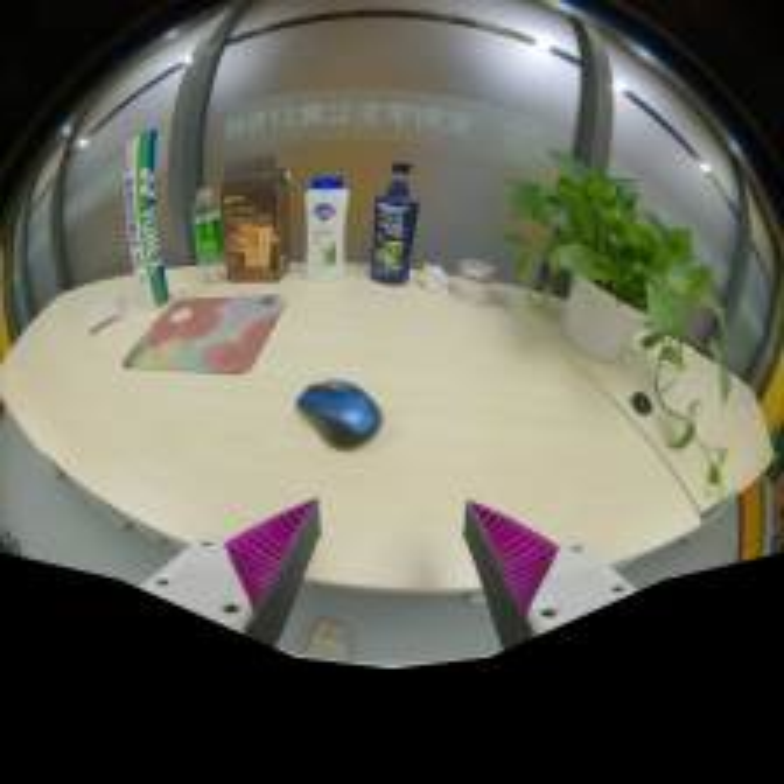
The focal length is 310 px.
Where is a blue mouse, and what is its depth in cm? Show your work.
Pixel: (341, 414)
Edge pixels: (322, 429), (362, 390)
Apparent size = sqrt((362 - 322)^2 + (429 - 390)^2) = 56 px
True size: about 5.4 cm
Depth = focal length * true size / apparent size = 310 * 5.4 / 56 = 29.9 cm
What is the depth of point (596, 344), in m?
0.455
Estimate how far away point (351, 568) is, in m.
0.208
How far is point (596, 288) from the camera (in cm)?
39.4
